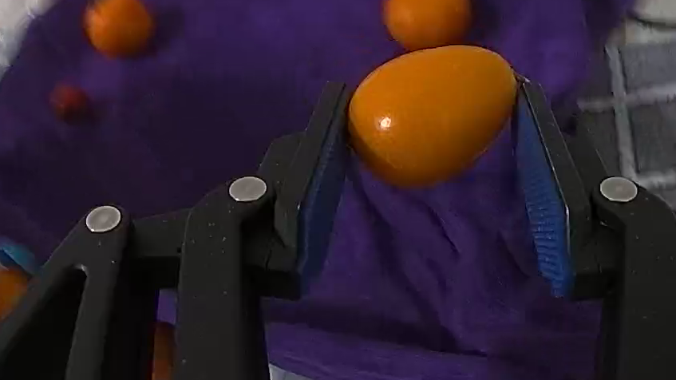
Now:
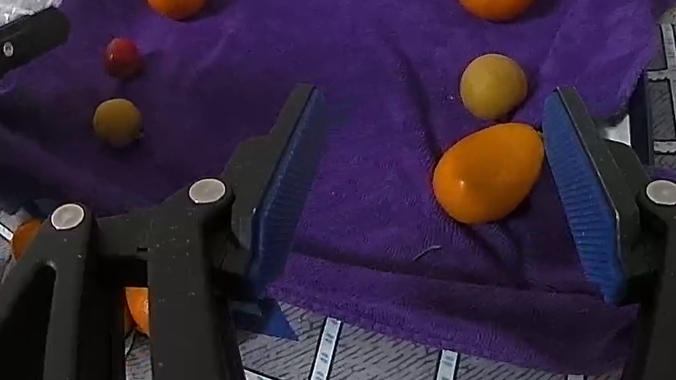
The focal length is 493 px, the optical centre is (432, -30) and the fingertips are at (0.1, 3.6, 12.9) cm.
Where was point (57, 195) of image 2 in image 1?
[21, 243]
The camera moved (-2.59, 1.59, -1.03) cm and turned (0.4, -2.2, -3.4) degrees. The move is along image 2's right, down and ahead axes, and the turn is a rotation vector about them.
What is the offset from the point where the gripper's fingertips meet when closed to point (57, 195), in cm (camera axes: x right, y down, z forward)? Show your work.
Same point in image 1: (21, 243)
Lens distortion: too large to triangulate
Depth ~ 15.8 cm
Right of the camera ~ -17.2 cm
Down from the camera ~ 10.3 cm
From the fingertips = (right, down, depth) - fingertips = (-17.2, 10.3, 15.8) - (0.1, 3.6, 12.9) = (-17.3, 6.7, 2.9) cm
Between the fingers? no
